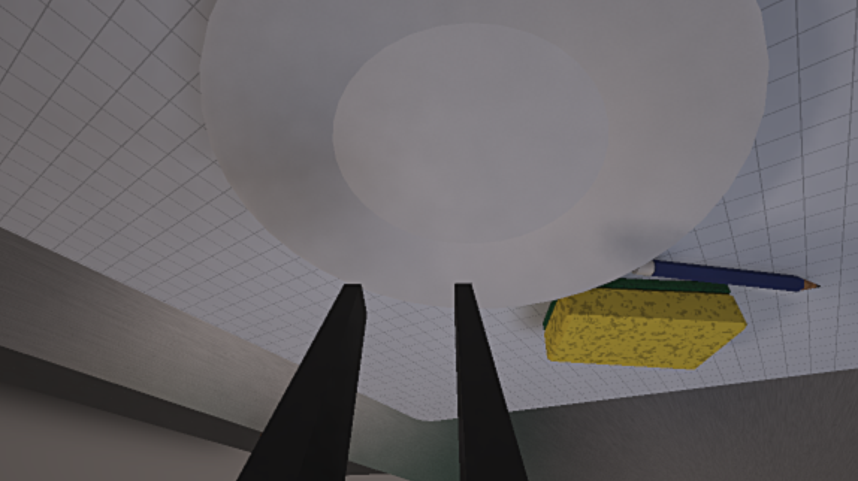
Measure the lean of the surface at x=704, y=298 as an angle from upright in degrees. 4
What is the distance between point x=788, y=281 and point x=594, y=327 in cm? 9.5
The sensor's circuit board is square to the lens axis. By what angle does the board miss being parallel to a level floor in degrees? 52
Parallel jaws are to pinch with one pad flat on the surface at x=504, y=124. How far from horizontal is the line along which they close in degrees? 90
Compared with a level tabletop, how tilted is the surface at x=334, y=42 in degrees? 24
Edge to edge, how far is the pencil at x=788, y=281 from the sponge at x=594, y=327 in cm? 0.6
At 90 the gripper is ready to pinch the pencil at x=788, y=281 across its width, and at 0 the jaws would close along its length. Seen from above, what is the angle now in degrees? 7
